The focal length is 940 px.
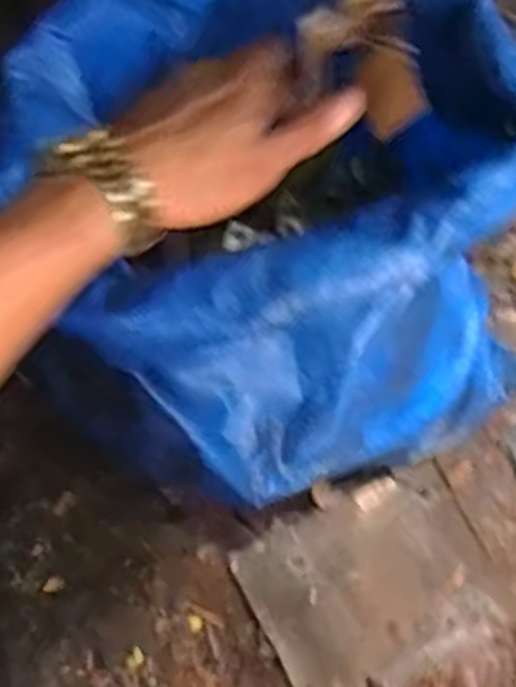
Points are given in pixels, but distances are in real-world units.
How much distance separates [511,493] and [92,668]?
40.3 cm

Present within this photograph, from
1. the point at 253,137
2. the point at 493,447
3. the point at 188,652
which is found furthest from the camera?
the point at 493,447

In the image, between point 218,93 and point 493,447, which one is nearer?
point 218,93

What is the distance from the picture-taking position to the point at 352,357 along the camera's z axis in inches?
25.15

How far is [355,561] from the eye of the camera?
0.807m

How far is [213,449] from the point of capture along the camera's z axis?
675 mm

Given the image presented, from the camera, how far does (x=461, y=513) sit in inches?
33.01

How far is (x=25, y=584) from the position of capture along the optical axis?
0.797 m

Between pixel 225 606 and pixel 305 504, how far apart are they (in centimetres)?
11.5

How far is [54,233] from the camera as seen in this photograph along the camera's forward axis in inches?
16.70

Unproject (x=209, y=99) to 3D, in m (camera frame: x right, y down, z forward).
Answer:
(-0.024, -0.120, 0.474)

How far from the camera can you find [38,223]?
16.62 inches

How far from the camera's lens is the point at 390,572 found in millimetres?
804

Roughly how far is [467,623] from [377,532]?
109 millimetres

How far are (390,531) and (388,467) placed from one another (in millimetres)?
61

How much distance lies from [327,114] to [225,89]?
0.053 metres

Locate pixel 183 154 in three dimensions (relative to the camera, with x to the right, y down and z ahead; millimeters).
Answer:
(-35, -90, 453)

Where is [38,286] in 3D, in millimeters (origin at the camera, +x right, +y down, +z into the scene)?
(-100, -25, 428)

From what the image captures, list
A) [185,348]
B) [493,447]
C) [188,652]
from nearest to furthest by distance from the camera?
[185,348]
[188,652]
[493,447]

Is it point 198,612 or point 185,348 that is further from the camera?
point 198,612

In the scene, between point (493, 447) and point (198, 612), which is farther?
point (493, 447)

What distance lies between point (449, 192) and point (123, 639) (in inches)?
18.15

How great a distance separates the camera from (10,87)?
0.645 meters
